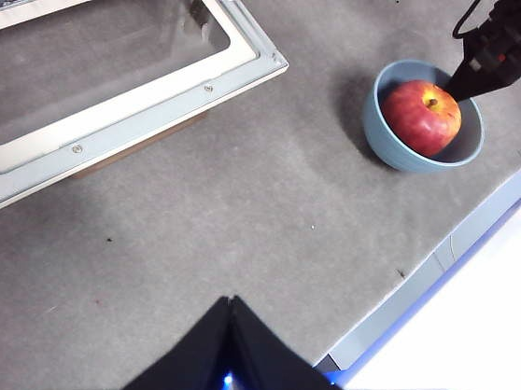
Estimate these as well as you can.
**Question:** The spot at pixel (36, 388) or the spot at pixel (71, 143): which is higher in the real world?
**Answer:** spot at pixel (71, 143)

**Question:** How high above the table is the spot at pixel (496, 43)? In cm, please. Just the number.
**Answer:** 12

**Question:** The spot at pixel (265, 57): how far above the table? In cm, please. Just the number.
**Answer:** 4

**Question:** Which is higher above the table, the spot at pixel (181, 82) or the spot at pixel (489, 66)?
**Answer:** spot at pixel (489, 66)

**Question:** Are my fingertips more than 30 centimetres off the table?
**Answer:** Nope

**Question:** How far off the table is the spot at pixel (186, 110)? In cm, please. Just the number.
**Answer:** 4

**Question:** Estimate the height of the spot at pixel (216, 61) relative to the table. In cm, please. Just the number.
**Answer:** 4

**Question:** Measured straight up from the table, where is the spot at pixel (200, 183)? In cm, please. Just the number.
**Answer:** 0

